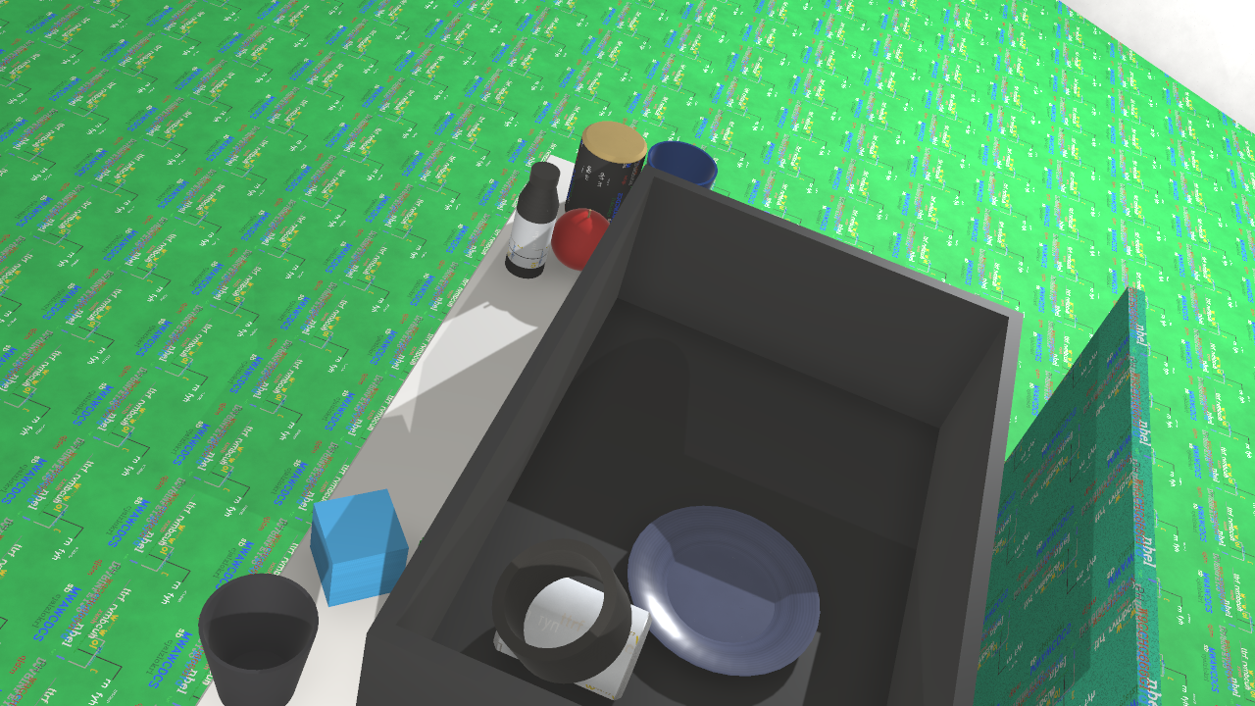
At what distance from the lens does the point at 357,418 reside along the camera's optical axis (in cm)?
191.2

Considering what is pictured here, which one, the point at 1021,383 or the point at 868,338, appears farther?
the point at 1021,383

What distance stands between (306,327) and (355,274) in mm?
160

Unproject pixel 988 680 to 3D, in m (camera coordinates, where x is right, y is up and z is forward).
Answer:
(0.398, -0.361, 1.347)

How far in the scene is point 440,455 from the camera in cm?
112.5

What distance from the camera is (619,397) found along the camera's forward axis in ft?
4.016

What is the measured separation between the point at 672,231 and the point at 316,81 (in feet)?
4.888

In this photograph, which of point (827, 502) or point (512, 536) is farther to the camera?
point (827, 502)

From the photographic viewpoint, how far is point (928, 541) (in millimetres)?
1135

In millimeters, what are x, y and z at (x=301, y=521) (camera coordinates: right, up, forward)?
(-469, -242, 1757)

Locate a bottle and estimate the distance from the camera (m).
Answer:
(533,222), 1.265 m

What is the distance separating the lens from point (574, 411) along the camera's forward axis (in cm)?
119.7

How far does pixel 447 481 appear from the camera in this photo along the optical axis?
1105 mm

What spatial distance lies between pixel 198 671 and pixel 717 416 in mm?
796

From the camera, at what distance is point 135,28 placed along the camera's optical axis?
2.487 meters

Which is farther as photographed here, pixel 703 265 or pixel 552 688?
pixel 703 265

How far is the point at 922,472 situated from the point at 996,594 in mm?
279

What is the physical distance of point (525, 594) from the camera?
93.2 centimetres

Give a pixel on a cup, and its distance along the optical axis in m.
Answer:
(258, 638), 0.937 m
